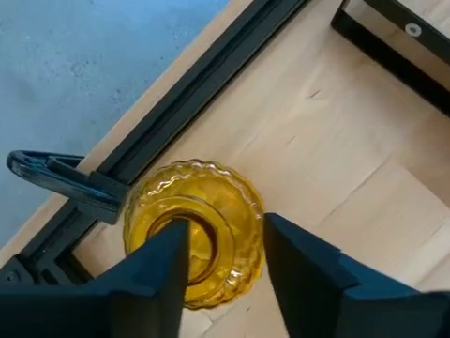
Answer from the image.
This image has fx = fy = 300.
Right now, the yellow vase at (195, 230) is 0.6 inches from the gripper tips.
